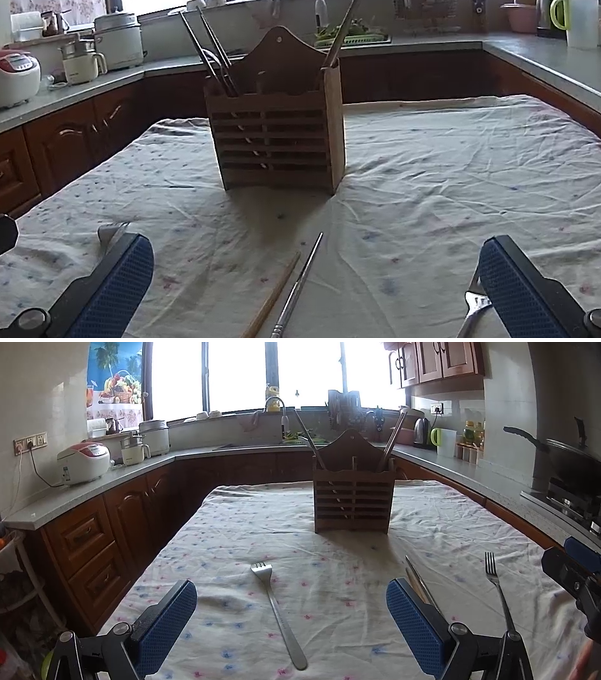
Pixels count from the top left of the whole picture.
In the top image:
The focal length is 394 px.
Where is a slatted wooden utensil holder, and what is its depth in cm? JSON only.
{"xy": [280, 131], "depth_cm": 43.0}
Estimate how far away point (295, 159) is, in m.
0.434
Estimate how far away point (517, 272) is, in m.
0.085
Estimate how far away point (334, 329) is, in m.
0.232
